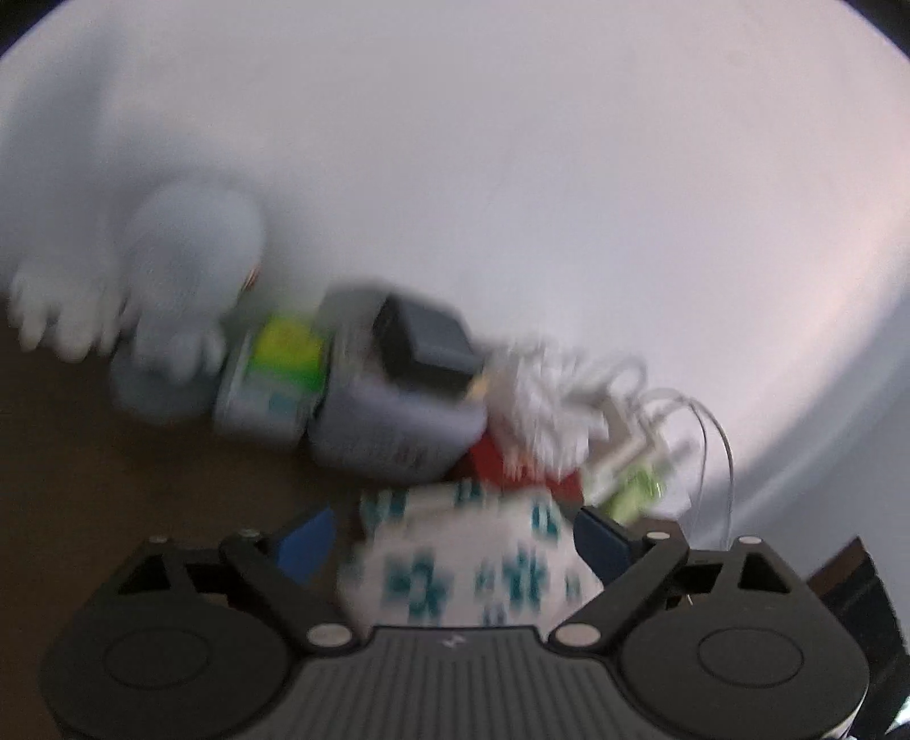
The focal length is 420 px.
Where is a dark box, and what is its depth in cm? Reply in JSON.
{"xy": [421, 342], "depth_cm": 24.0}
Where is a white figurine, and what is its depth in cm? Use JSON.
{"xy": [188, 285], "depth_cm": 17.1}
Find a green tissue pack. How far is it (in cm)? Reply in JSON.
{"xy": [285, 353], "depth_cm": 24.3}
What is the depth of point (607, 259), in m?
0.284
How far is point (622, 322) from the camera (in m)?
0.329
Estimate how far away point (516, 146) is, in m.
0.216
